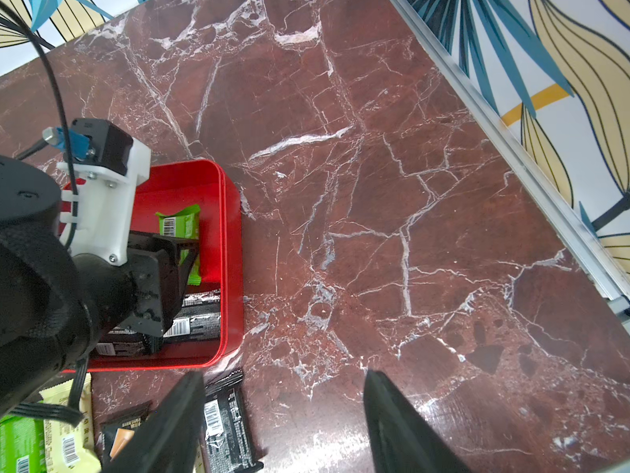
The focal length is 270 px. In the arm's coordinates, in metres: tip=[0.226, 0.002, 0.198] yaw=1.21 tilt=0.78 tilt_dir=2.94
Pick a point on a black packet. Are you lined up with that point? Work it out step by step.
Black packet: at (229, 446)
Spot straight below the gripper: (311, 344)
Gap right in the image ≈ -0.077 m
Gap up in the image ≈ -0.084 m
Image right, in the arm's axes = (cos(yaw), sin(yaw)) = (cos(1.21), sin(1.21)) = (0.353, 0.936)
Image up, in the arm's axes = (-sin(yaw), cos(yaw)) = (-0.936, 0.353)
Move = gap right × image right + gap up × image up = -0.077 × (0.353, 0.936) + (-0.084) × (-0.936, 0.353) = (0.051, -0.102) m
New position = tip + move = (0.226, 0.002) + (0.051, -0.102) = (0.277, -0.100) m
Length of the move = √(0.051² + (-0.102)²) = 0.114 m
Lined up (within 0.02 m)? 0.114 ≥ 0.02, so no
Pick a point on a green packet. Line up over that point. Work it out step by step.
Green packet: at (181, 224)
Spot straight below the gripper: (311, 344)
Gap right in the image ≈ -0.140 m
Gap up in the image ≈ 0.115 m
Image right, in the arm's axes = (cos(yaw), sin(yaw)) = (cos(1.21), sin(1.21)) = (0.353, 0.936)
Image up, in the arm's axes = (-sin(yaw), cos(yaw)) = (-0.936, 0.353)
Move = gap right × image right + gap up × image up = -0.140 × (0.353, 0.936) + 0.115 × (-0.936, 0.353) = (-0.157, -0.090) m
New position = tip + move = (0.226, 0.002) + (-0.157, -0.090) = (0.069, -0.088) m
Length of the move = √((-0.157)² + (-0.090)²) = 0.181 m
Lined up to begin with (within 0.02 m)? 0.181 ≥ 0.02, so no
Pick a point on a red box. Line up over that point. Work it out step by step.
Red box: at (181, 184)
Spot straight below the gripper: (311, 344)
Gap right in the image ≈ -0.151 m
Gap up in the image ≈ 0.165 m
Image right, in the arm's axes = (cos(yaw), sin(yaw)) = (cos(1.21), sin(1.21)) = (0.353, 0.936)
Image up, in the arm's axes = (-sin(yaw), cos(yaw)) = (-0.936, 0.353)
Move = gap right × image right + gap up × image up = -0.151 × (0.353, 0.936) + 0.165 × (-0.936, 0.353) = (-0.208, -0.083) m
New position = tip + move = (0.226, 0.002) + (-0.208, -0.083) = (0.018, -0.081) m
Length of the move = √((-0.208)² + (-0.083)²) = 0.224 m
Lined up to begin with (within 0.02 m)? 0.224 ≥ 0.02, so no
